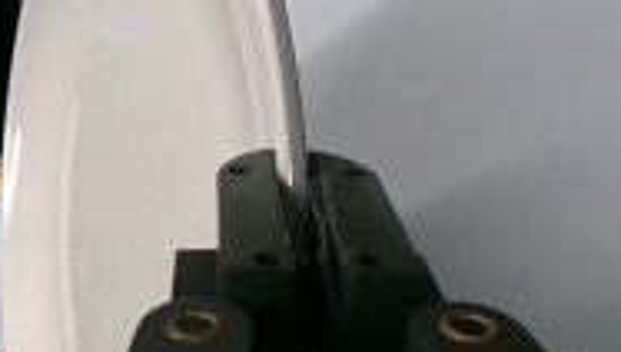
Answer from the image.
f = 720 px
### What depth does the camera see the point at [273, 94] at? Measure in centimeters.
10.3 centimeters

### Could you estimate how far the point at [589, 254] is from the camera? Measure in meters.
0.194 meters

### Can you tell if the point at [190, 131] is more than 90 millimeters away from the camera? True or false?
True

